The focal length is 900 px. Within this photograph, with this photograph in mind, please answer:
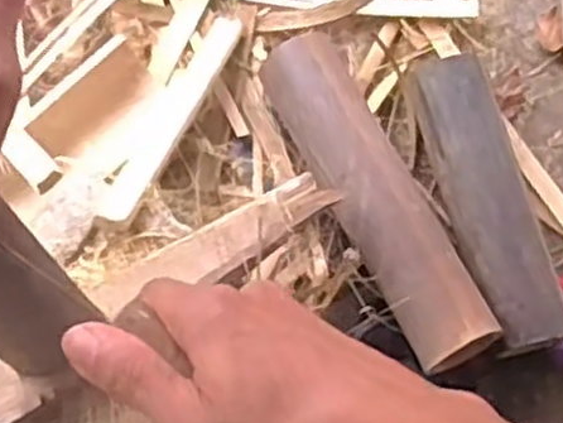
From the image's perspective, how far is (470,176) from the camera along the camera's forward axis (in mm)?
703

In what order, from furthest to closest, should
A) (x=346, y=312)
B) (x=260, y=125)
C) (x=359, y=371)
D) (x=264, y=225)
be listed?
1. (x=260, y=125)
2. (x=346, y=312)
3. (x=264, y=225)
4. (x=359, y=371)

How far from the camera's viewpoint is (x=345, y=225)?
27.45 inches

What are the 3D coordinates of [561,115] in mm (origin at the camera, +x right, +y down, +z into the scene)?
(244, -84, 777)

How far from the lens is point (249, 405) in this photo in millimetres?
304

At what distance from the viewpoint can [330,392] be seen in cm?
30.4

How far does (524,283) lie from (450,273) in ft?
0.202

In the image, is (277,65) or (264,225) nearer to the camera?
(264,225)

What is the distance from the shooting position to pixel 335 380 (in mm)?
307

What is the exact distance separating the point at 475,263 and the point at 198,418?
1.367 ft

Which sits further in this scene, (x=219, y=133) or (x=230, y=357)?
(x=219, y=133)

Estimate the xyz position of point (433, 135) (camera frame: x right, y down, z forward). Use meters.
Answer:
(0.124, -0.062, 0.731)

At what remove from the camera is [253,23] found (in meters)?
0.789

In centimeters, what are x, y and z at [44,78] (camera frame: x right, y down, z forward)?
(-20.4, -11.5, 78.5)

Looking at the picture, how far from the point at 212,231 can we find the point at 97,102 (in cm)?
18.8

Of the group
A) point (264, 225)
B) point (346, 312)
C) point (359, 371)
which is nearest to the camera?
point (359, 371)

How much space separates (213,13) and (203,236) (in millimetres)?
253

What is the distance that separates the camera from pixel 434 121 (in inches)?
28.66

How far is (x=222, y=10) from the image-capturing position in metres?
0.799

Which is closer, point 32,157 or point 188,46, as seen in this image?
point 32,157

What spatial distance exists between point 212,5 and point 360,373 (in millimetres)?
551

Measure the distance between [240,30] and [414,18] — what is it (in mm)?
158

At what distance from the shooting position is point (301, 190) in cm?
65.1
